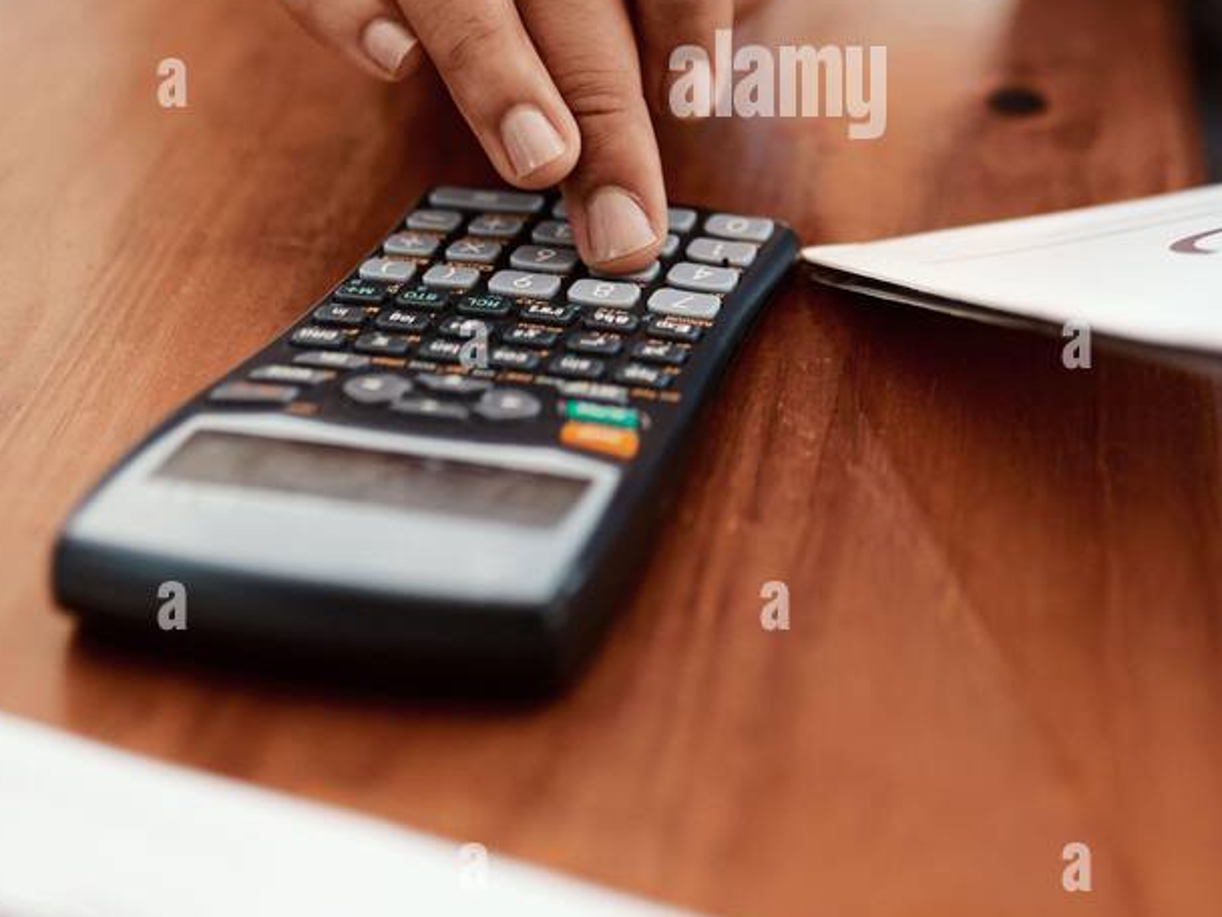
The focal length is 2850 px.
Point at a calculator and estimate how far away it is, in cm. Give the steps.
Pixel: (429, 457)
Opposite edges: (99, 630), (792, 262)
Size in pixels = sqrt((792 - 99)**2 + (630 - 262)**2) = 785 px
Physical size ~ 12.5 cm
Depth = focal length * physical size / size in pixels = 2850 * 12.5 / 785 = 45.4 cm
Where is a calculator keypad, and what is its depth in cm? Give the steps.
Pixel: (509, 322)
Opposite edges: (214, 395), (760, 288)
Size in pixels = sqrt((760 - 214)**2 + (395 - 288)**2) = 556 px
Physical size ~ 9.8 cm
Depth = focal length * physical size / size in pixels = 2850 * 9.8 / 556 = 50.2 cm
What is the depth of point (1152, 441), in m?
0.50
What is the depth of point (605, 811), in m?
0.42
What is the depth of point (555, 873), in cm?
40.7
